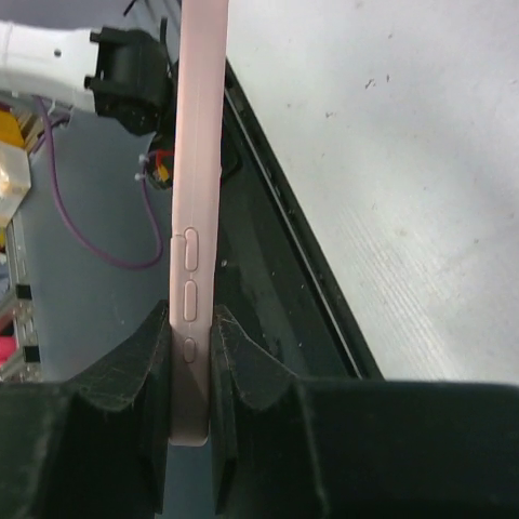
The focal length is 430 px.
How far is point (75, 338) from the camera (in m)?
0.660
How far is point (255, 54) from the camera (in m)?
0.477
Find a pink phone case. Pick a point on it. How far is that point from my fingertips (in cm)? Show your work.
Where the fingertips would meet: pixel (191, 311), depth ~ 14.9 cm
Pink phone case: pixel (203, 16), depth ~ 11.0 cm
Ahead = object depth - fingertip depth = 11.0 - 14.9 = -3.9 cm
Right of the fingertips ~ 0.4 cm
Down from the fingertips ~ -8.1 cm
Total distance = sqrt(ahead**2 + right**2 + down**2) = sqrt((-3.9)**2 + 0.4**2 + (-8.1)**2) = 9.0 cm
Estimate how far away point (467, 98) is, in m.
0.318
